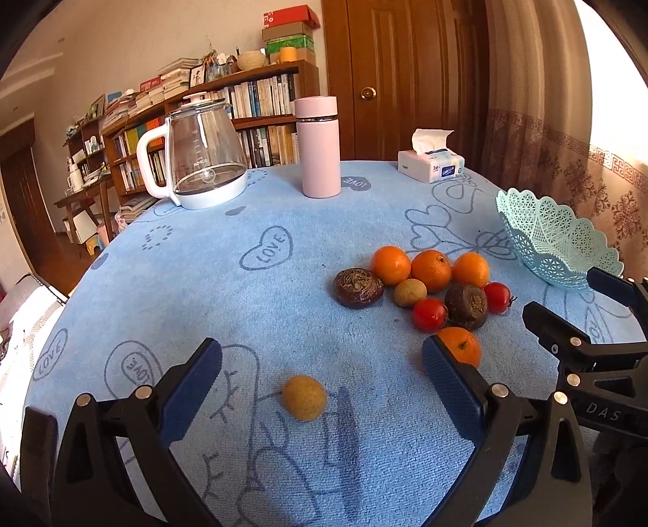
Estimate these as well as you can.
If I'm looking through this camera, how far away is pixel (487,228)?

Approximately 29.9 centimetres

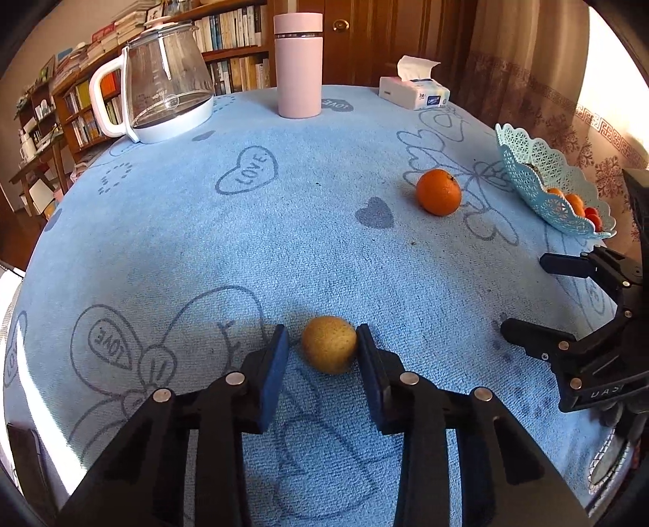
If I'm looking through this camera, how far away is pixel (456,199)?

Approximately 17.4 centimetres

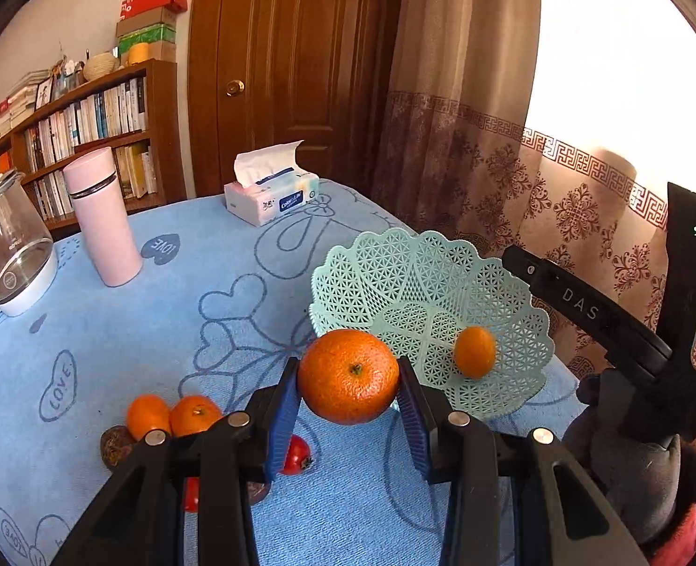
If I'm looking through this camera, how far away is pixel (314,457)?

Approximately 17.3 centimetres

